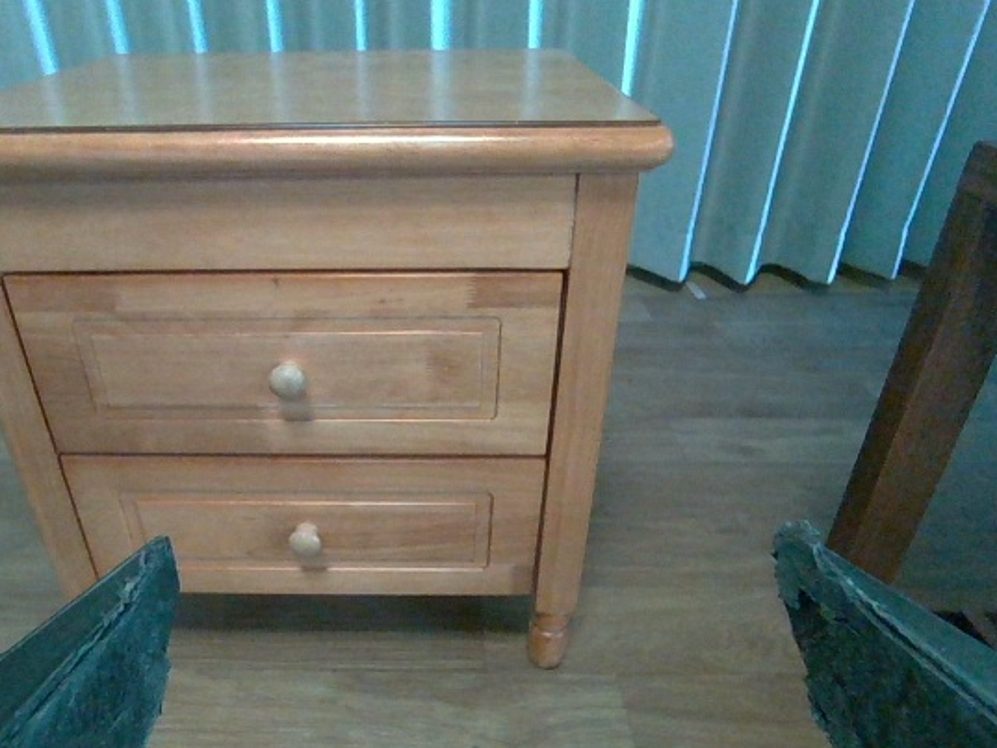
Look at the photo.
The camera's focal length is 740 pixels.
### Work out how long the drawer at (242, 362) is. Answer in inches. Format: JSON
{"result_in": 14.3}

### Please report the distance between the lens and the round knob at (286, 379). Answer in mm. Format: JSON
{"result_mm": 499}

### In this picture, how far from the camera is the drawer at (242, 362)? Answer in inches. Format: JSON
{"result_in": 20.0}

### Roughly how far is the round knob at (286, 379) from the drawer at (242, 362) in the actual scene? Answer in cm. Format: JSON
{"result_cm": 3.5}

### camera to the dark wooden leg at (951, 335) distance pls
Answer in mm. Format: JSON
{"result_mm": 534}

